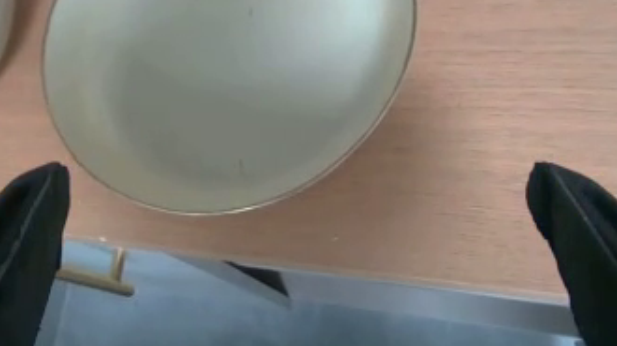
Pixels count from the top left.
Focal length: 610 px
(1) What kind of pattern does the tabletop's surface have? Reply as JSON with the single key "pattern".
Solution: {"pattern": "wood grain"}
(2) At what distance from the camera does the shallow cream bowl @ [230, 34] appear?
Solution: 26.8cm.
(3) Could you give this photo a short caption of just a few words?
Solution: Pale dish near a table's edge
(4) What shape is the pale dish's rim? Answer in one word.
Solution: Round
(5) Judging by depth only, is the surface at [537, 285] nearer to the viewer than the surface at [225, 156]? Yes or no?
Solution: Yes.
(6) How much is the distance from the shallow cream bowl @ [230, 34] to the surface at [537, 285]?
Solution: 15.9cm.
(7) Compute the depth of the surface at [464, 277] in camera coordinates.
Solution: 21.8cm.
